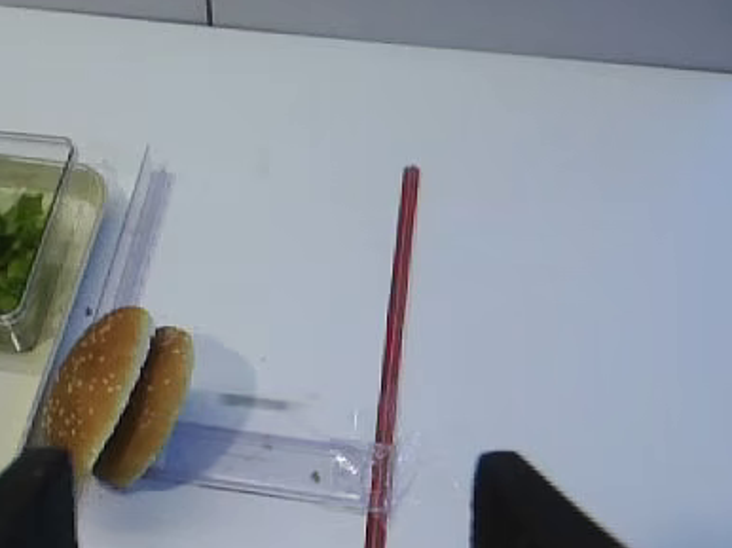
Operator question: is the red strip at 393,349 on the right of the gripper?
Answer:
yep
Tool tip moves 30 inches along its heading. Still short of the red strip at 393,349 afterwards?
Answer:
nope
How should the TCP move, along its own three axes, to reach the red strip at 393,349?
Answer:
right by 2.9 inches / down by 7.0 inches / forward by 15.6 inches
